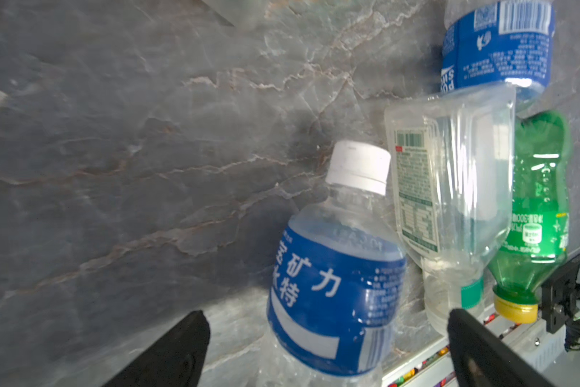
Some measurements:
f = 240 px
distance camera the blue-label bottle at 335,292 Answer: 0.096 meters.
Where do I need to move, side to side and up and down, to be pointing at the blue-label bottle at 335,292? Answer: Right by 0.006 meters and up by 0.010 meters.
